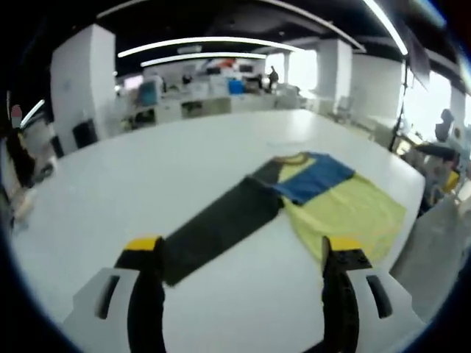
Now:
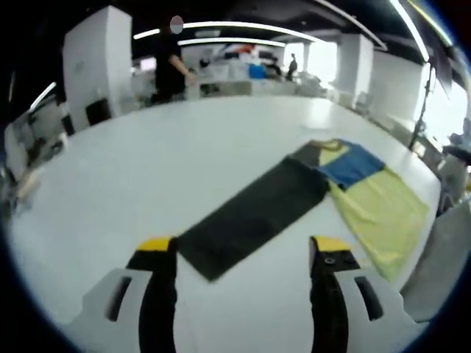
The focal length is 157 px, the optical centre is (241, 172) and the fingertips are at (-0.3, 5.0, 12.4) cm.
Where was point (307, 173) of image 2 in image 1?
[263, 192]
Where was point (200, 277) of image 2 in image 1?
[165, 286]
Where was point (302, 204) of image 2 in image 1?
[253, 222]
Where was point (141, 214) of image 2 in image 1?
[122, 232]
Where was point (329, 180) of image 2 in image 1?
[283, 197]
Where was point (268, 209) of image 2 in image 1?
[221, 228]
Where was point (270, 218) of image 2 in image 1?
[222, 236]
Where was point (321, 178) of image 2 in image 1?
[275, 196]
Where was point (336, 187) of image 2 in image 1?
[290, 203]
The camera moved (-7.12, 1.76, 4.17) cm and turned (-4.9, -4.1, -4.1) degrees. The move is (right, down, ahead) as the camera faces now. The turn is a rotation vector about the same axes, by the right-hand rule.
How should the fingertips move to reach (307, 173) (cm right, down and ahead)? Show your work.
In image 1: (263, 192)
Lens distortion: too large to triangulate
Depth ~ 33.5 cm
Right of the camera ~ 15.2 cm
Down from the camera ~ 0.4 cm
Offset = (right, down, depth) - fingertips = (15.2, 0.4, 33.5) - (-0.3, 5.0, 12.4) = (15.5, -4.6, 21.1) cm
Is that point where the fingertips would close? no
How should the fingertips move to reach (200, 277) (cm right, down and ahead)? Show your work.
In image 1: (165, 286)
Lens distortion: too large to triangulate
Depth ~ 16.7 cm
Right of the camera ~ -5.4 cm
Down from the camera ~ 13.9 cm
Offset = (right, down, depth) - fingertips = (-5.4, 13.9, 16.7) - (-0.3, 5.0, 12.4) = (-5.1, 8.9, 4.3) cm
Is that point where the fingertips would close? no
